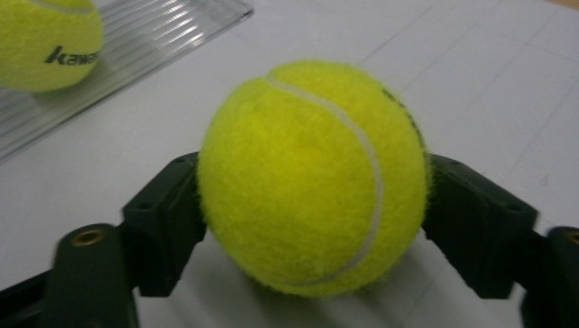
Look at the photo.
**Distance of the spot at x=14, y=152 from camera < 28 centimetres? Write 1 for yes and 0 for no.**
1

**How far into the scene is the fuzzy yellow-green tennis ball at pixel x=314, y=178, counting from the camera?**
Maybe 6.1 centimetres.

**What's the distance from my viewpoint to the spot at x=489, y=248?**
It's about 6.7 centimetres away.

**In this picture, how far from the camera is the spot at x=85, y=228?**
About 6.6 centimetres from the camera.

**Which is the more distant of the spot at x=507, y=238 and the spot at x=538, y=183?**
The spot at x=538, y=183 is the farther one.

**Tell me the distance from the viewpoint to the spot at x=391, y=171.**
Estimated at 6.3 centimetres.

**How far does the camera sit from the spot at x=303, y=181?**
It's 6.1 centimetres away.

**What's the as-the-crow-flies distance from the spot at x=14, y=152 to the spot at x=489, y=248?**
Around 20.0 centimetres.

